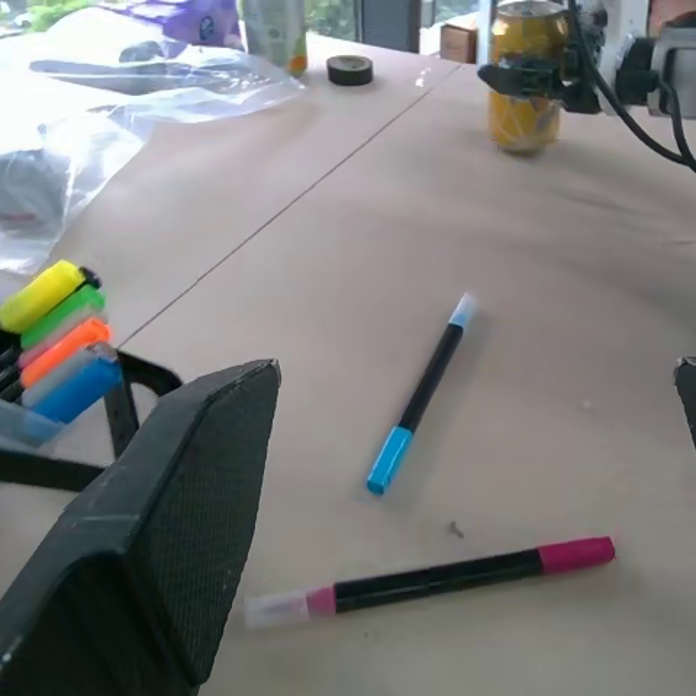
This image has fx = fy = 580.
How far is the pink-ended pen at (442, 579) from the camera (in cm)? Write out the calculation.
Physical span: about 13.8 cm
Opposite edges: (245, 615), (613, 549)
Apparent span = sqrt((613 - 245)^2 + (615 - 549)^2) = 374 px
Depth = focal length * physical span / apparent span = 580 * 13.8 / 374 = 21.4 cm
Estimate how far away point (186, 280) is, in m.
0.34
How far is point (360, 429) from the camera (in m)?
0.27
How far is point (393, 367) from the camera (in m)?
0.30
